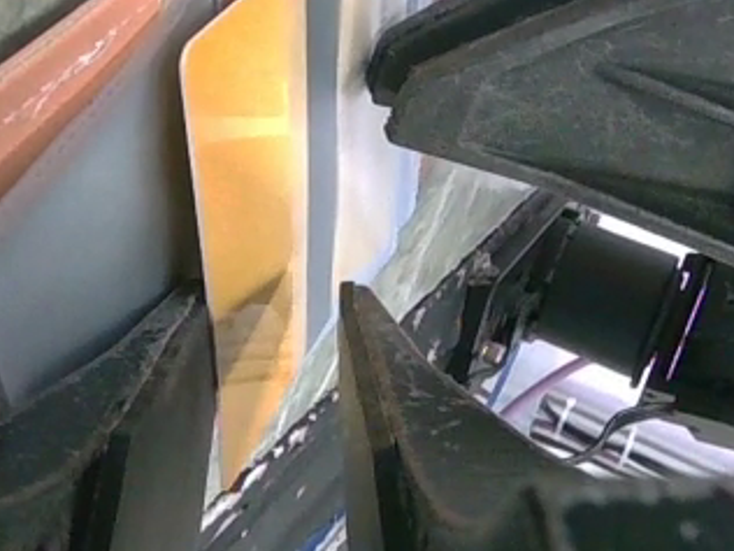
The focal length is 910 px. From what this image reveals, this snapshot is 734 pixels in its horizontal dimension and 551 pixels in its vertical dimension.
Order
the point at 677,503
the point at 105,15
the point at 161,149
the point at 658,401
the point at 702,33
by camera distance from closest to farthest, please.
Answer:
the point at 677,503 < the point at 105,15 < the point at 161,149 < the point at 702,33 < the point at 658,401

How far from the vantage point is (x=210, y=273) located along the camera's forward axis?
0.454 ft

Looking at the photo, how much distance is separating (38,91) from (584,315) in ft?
1.167

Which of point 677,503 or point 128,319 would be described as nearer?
point 677,503

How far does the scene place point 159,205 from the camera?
0.131 meters

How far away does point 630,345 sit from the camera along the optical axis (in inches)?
16.61

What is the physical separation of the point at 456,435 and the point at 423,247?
207 millimetres

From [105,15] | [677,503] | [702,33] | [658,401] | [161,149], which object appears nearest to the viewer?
[677,503]

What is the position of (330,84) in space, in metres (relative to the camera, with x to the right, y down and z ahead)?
(-0.006, -0.033, 0.157)

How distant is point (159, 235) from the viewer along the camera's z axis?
133mm

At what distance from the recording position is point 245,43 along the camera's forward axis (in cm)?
12.7

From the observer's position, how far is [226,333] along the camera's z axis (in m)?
0.150

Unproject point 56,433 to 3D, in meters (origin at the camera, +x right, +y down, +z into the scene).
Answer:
(-0.029, 0.015, 0.084)

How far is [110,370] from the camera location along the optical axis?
10.2cm

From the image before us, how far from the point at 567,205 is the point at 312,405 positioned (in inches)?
9.65

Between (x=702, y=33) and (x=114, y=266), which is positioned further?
(x=702, y=33)

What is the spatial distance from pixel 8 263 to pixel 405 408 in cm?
5.0

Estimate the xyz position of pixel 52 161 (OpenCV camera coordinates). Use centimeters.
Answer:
(-3.8, -1.4, 10.7)

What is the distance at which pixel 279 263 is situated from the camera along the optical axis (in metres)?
0.161

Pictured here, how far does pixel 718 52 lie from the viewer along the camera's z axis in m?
0.152

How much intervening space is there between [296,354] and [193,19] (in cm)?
8.0

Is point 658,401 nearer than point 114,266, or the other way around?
point 114,266

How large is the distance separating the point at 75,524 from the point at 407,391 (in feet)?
0.137
